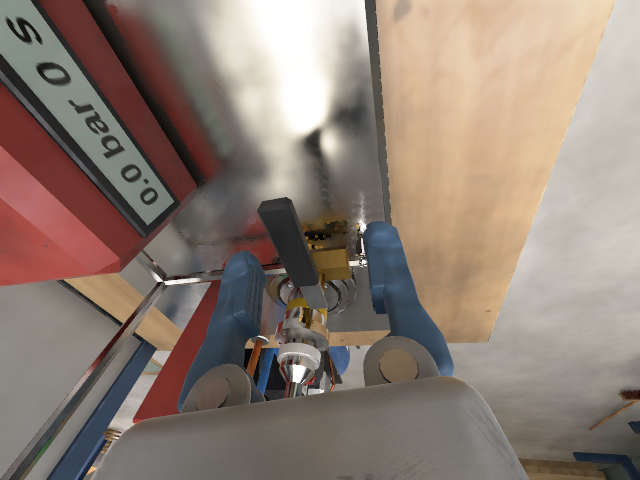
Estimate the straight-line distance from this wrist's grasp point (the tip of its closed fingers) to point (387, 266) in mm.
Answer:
44

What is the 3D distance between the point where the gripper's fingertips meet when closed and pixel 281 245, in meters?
0.031

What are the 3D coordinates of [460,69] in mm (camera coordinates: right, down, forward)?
(105, -127, 176)

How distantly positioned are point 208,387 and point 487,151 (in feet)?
0.856

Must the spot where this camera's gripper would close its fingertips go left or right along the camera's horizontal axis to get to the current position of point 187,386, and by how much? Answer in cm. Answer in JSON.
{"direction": "left", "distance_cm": 3.5}

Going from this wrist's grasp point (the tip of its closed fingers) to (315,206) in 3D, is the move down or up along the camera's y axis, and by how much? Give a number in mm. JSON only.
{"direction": "up", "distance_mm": 39}

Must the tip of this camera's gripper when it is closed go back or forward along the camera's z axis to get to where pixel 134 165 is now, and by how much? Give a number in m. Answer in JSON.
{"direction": "forward", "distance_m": 0.025}

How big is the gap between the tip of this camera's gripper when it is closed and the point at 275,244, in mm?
34

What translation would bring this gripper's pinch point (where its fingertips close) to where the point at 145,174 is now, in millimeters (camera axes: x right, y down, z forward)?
(-110, -51, 32)

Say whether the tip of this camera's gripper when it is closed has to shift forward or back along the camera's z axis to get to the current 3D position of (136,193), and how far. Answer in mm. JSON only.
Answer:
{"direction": "forward", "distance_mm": 24}

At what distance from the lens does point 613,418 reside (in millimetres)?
2703

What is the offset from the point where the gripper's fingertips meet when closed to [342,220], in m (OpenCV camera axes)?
(0.026, -0.026, 0.102)

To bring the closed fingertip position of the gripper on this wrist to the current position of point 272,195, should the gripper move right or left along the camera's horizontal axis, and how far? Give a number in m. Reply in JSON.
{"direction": "left", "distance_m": 0.039}

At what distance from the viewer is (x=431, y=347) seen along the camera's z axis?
0.063m

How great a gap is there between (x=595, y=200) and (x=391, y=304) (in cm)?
164.2

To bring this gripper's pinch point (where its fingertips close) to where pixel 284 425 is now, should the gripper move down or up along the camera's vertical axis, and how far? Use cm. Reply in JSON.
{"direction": "down", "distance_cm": 2.5}

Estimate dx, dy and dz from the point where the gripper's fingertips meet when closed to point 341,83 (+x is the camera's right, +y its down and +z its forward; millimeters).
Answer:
(18, -111, 33)

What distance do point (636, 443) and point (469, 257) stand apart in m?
5.645

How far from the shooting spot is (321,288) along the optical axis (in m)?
0.183

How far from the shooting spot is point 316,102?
164 mm
